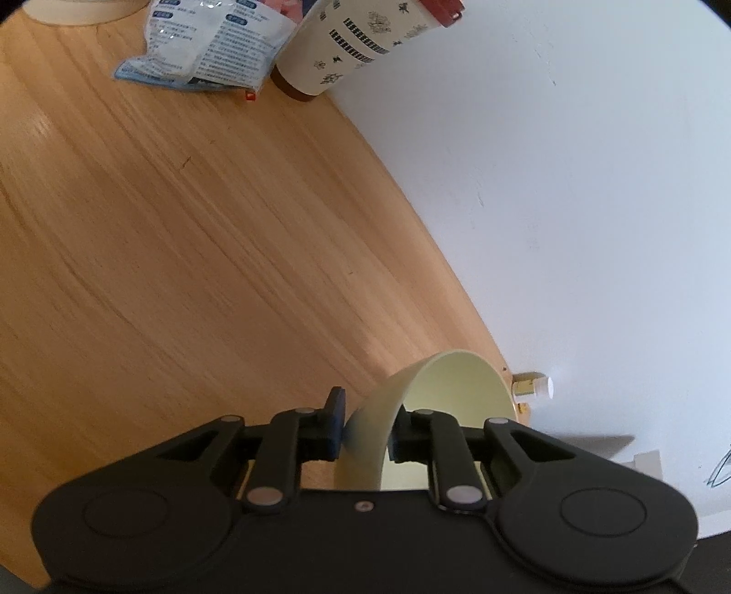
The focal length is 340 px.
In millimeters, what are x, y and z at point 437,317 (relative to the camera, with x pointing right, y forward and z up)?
(83, 401, -8)

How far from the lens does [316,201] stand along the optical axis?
0.290m

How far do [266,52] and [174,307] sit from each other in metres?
0.207

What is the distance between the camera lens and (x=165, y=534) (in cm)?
4.3

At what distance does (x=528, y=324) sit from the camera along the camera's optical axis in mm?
481

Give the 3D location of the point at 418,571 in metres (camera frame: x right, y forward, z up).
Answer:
(0.008, 0.041, -0.040)

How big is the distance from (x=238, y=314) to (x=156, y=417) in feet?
0.282

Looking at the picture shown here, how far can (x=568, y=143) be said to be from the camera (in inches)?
11.33

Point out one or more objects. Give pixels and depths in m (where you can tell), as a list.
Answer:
- small white-capped bottle (534, 386): 0.534 m
- red lid (442, 11)
- blue-white packet (214, 46): 0.173 m
- pale yellow bowl (452, 389): 0.188 m
- wooden table (182, 255): 0.189 m

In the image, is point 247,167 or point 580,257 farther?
point 580,257

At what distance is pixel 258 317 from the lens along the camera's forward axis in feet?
0.735

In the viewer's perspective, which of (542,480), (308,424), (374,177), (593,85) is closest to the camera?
(542,480)

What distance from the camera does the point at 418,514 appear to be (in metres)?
0.055

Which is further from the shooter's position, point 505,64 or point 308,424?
point 505,64

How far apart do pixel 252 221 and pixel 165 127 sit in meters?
0.100

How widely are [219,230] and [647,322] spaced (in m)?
0.550

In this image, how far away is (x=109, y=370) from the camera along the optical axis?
0.142m

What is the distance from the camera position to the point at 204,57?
0.577ft
